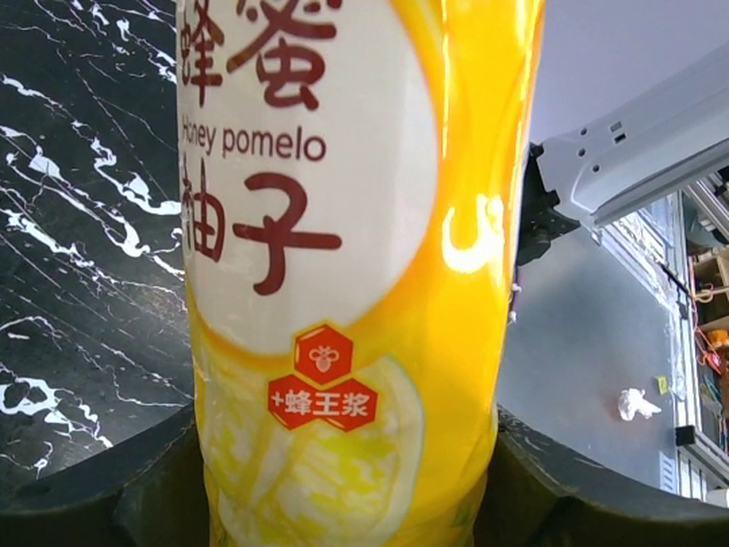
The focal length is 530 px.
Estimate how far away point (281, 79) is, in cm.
6.1
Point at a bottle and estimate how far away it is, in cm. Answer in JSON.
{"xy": [355, 131], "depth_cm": 6.2}
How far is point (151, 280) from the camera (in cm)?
37.8
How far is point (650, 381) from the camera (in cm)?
77.2
